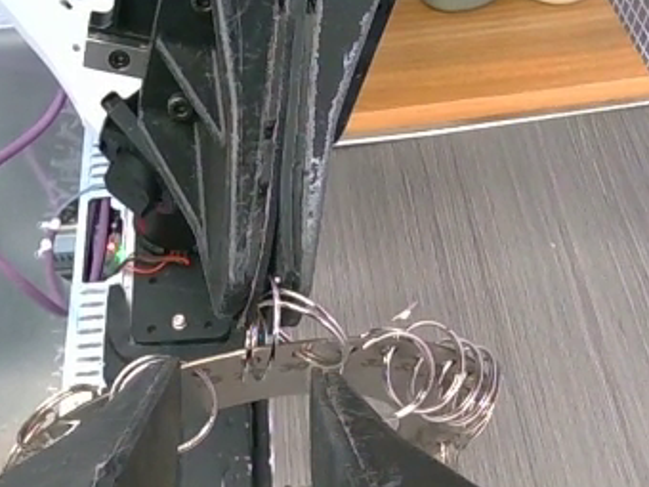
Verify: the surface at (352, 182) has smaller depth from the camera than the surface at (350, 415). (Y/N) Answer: N
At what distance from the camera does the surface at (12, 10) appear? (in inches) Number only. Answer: 17.5
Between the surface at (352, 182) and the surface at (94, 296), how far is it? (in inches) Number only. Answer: 8.6
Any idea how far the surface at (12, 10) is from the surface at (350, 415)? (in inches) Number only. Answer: 16.5
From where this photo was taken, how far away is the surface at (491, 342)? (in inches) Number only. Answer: 20.6
